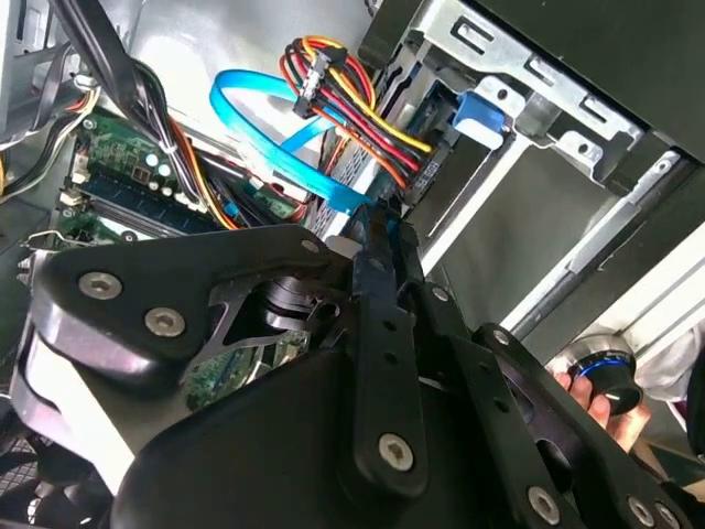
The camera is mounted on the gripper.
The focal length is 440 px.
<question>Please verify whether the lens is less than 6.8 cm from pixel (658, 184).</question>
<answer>No.</answer>
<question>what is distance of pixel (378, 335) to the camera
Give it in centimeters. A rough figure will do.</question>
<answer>9 cm.</answer>
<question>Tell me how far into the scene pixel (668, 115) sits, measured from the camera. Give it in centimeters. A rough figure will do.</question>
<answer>13 cm.</answer>
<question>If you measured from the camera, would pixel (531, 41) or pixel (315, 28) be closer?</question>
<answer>Pixel (531, 41).</answer>
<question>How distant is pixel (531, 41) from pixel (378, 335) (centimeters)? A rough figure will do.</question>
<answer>9 cm.</answer>
